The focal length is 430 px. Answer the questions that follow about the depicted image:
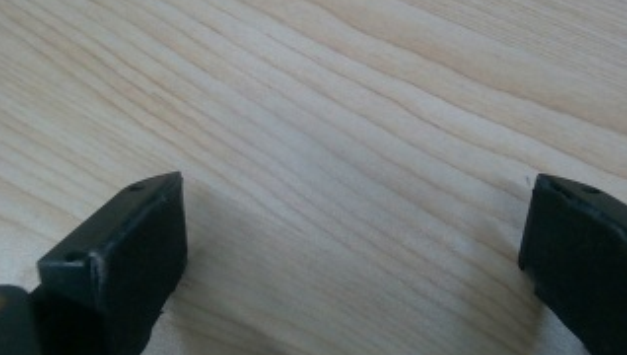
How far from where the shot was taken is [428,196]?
0.110 meters

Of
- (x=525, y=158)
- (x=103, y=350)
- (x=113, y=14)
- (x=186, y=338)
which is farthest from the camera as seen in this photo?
(x=113, y=14)

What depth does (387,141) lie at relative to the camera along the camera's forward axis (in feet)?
0.386

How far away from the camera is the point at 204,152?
11.6 centimetres

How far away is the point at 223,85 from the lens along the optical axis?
4.99 inches

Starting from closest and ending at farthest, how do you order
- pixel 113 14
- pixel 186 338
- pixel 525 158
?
pixel 186 338, pixel 525 158, pixel 113 14

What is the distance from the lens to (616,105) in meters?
0.123

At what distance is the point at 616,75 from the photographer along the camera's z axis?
5.05 inches

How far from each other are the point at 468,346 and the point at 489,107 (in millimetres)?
66

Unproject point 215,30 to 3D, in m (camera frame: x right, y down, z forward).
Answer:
(-0.031, -0.047, 0.137)

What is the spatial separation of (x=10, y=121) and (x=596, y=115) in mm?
167

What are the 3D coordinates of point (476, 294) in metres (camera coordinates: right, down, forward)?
(0.037, 0.027, 0.098)

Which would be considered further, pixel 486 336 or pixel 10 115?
pixel 10 115

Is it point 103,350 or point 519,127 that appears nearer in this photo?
point 103,350

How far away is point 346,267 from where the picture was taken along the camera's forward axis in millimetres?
101

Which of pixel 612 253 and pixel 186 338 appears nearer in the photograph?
pixel 612 253

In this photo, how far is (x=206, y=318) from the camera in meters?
0.096

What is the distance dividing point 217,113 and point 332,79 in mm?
35

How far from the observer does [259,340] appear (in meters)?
0.094

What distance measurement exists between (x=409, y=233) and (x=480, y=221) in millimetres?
18

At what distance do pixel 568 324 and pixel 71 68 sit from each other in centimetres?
14.4

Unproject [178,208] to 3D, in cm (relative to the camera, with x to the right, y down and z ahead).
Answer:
(-2.7, 0.6, 8.4)

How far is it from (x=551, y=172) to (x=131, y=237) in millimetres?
103
